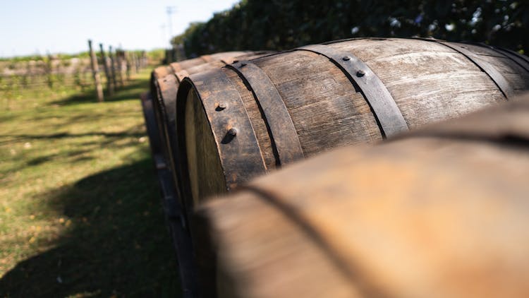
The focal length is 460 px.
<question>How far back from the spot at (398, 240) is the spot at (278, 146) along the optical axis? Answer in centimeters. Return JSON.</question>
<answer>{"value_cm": 52.8}</answer>
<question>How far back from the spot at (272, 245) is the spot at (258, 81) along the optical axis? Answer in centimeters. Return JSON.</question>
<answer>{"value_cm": 59.4}</answer>
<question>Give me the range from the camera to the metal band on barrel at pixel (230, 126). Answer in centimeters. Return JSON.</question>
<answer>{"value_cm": 109.4}</answer>
